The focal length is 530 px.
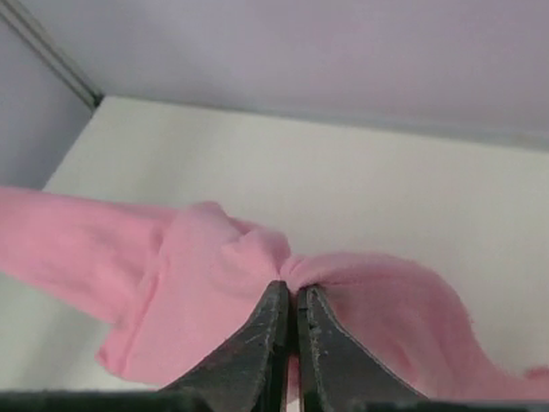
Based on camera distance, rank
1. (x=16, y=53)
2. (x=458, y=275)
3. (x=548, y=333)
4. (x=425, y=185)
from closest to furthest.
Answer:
(x=548, y=333) → (x=458, y=275) → (x=425, y=185) → (x=16, y=53)

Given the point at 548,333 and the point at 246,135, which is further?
the point at 246,135

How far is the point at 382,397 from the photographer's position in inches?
2.81

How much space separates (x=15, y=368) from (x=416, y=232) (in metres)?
0.569

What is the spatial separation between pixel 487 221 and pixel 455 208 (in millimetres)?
41

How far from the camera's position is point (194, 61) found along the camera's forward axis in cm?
79.2

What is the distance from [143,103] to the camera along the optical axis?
3.086 feet

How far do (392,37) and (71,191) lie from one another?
0.578 metres

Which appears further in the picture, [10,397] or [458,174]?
[458,174]

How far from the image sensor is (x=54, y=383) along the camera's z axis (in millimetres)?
699

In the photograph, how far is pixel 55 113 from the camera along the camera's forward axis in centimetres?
98.7

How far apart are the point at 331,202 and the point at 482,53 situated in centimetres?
25.2

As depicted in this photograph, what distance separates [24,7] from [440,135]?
67.9 cm

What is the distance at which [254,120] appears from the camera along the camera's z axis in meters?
0.810

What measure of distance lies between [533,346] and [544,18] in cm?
31.4

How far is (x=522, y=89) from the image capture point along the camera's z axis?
559 mm

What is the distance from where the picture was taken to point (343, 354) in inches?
3.58

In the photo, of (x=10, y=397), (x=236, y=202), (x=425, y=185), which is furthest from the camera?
(x=236, y=202)

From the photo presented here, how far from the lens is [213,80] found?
2.674 ft

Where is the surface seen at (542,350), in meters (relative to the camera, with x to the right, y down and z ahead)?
(0.261, 0.141, 0.491)

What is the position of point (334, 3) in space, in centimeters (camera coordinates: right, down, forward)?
(6.6, -22.1, 57.7)

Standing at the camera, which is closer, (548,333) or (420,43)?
(548,333)

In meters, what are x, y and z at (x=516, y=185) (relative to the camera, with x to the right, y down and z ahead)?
(0.279, -0.024, 0.591)
